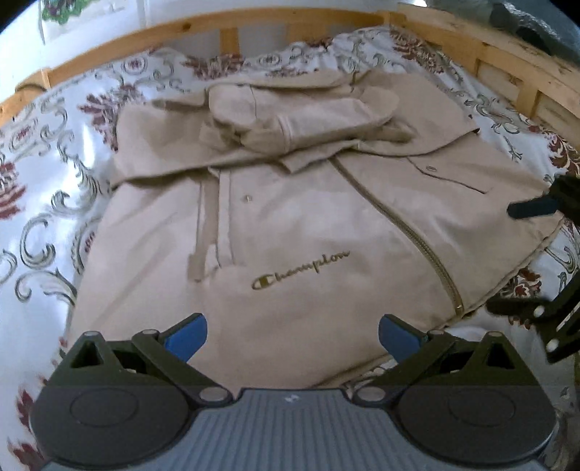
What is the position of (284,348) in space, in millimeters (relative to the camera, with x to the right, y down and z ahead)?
(-5, 61, 161)

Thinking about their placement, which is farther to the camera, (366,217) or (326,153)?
(326,153)

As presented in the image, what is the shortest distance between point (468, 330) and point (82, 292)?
0.317m

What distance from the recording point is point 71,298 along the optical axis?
0.559ft

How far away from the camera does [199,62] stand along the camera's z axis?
51.2cm

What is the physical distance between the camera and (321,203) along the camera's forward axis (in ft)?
0.843

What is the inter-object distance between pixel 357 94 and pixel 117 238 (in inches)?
16.03

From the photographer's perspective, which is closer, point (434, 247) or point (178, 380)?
point (178, 380)

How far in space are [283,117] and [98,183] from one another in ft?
0.821

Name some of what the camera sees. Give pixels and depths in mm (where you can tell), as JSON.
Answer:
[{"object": "beige jacket", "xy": [290, 217], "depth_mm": 241}, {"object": "flowered bedspread", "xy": [54, 180]}]

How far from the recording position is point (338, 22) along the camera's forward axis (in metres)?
0.568

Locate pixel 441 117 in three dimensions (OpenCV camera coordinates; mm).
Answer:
(260, -233, 374)

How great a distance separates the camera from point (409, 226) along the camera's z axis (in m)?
0.225

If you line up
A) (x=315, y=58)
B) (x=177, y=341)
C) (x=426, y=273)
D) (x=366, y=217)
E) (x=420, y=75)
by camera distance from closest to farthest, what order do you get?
(x=177, y=341), (x=426, y=273), (x=366, y=217), (x=420, y=75), (x=315, y=58)

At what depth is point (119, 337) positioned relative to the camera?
0.154m

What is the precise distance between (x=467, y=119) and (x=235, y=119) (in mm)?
388

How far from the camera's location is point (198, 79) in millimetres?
498

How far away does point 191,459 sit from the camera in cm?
3.6
